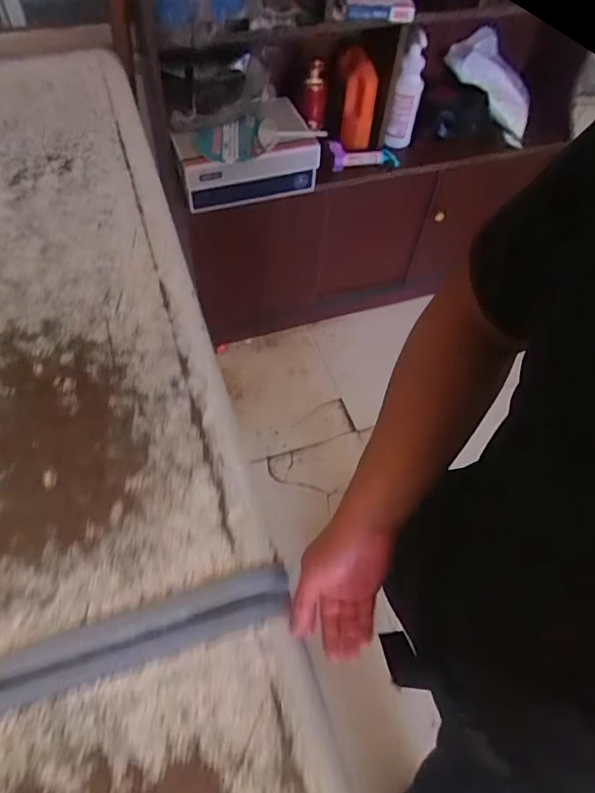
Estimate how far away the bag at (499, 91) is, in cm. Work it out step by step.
Edges: (447, 51), (522, 146)
True size ≈ 33.1 cm
Size in pixels = sqrt((522 - 447)^2 + (146 - 51)^2) = 121 px
Focal length ≈ 520 px
Depth = focal length * true size / size in pixels = 520 * 33.1 / 121 = 142.2 cm
